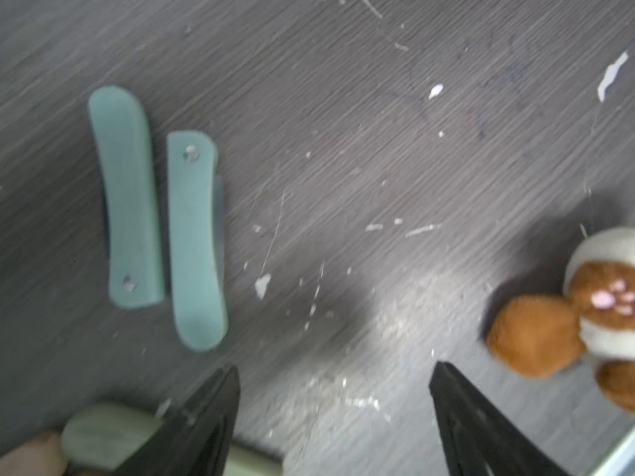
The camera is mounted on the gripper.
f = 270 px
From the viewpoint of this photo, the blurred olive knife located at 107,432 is 124 mm away.
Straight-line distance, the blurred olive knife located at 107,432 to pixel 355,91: 190 mm.
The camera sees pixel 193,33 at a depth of 136 mm.
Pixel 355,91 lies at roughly 140 mm from the camera.
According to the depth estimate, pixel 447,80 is 143 mm from the camera.
